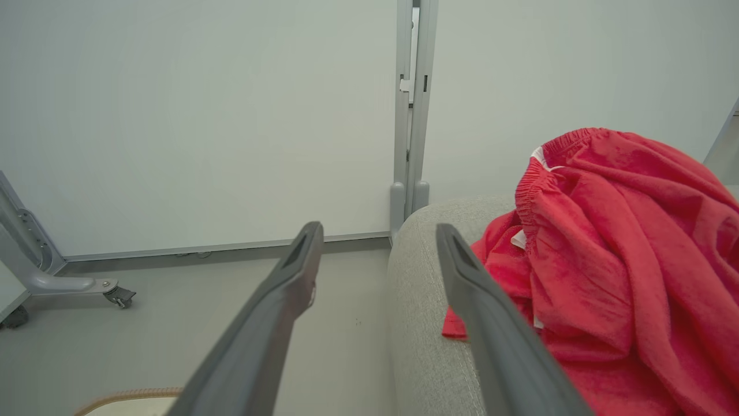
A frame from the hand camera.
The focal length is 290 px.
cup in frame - No.
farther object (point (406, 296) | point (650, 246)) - Point (406, 296).
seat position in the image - (422, 300)
